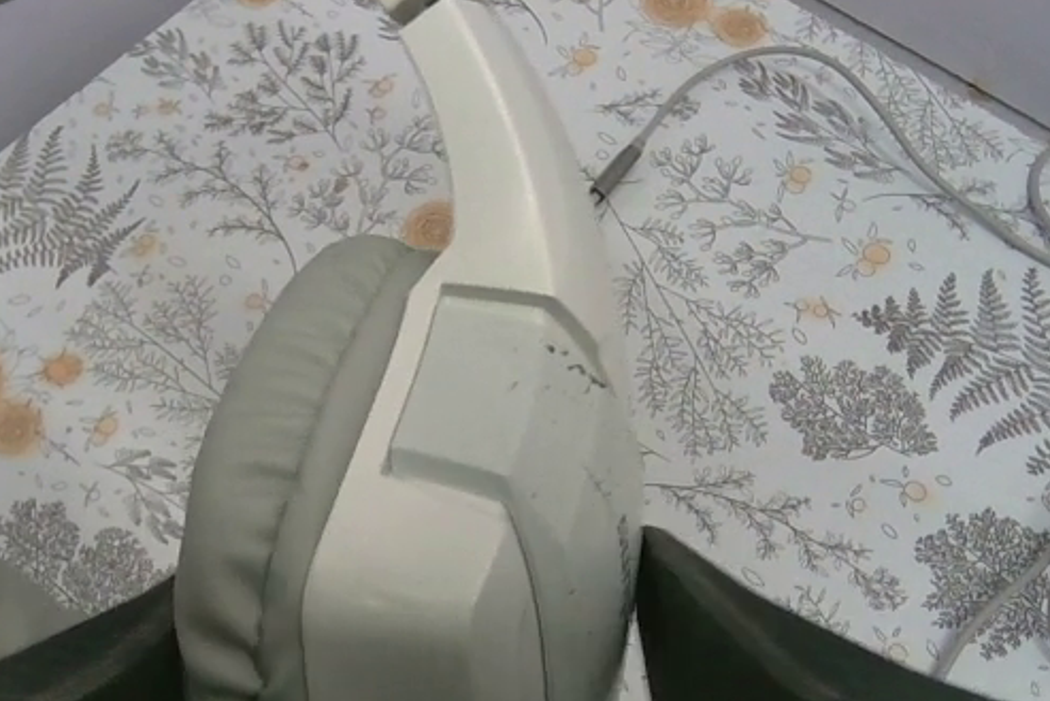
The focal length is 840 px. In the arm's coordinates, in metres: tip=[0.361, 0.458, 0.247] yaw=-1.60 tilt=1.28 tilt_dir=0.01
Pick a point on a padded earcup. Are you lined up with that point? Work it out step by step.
Padded earcup: pixel (290, 420)
Where the gripper would land if lowered vertically: (451, 549)
Gap right in the picture ≈ -0.011 m
Gap up in the picture ≈ 0.000 m
Picture right, in the arm's axes = (cos(yaw), sin(yaw)) = (cos(-1.60), sin(-1.60)) = (-0.029, -1.000)
Picture up, in the arm's axes = (-sin(yaw), cos(yaw)) = (1.000, -0.029)
Move = gap right × picture right + gap up × picture up = -0.011 × (-0.029, -1.000) + 0.000 × (1.000, -0.029) = (0.000, 0.011) m
Target = tip + move = (0.361, 0.458) + (0.000, 0.011) = (0.361, 0.469) m
Distance to move = √(0.000² + 0.011²) = 0.011 m
Lined up (within 0.02 m)? 0.011 < 0.02, so yes
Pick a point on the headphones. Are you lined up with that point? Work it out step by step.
Headphones: pixel (407, 572)
Where the gripper would land if lowered vertically: (451, 549)
Gap right in the picture ≈ 0.003 m
Gap up in the picture ≈ -0.018 m
Picture right, in the arm's axes = (cos(yaw), sin(yaw)) = (cos(-1.60), sin(-1.60)) = (-0.029, -1.000)
Picture up, in the arm's axes = (-sin(yaw), cos(yaw)) = (1.000, -0.029)
Move = gap right × picture right + gap up × picture up = 0.003 × (-0.029, -1.000) + (-0.018) × (1.000, -0.029) = (-0.018, -0.002) m
Target = tip + move = (0.361, 0.458) + (-0.018, -0.002) = (0.343, 0.456) m
Distance to move = √((-0.018)² + (-0.002)²) = 0.018 m
Lined up (within 0.02 m)? 0.018 < 0.02, so yes
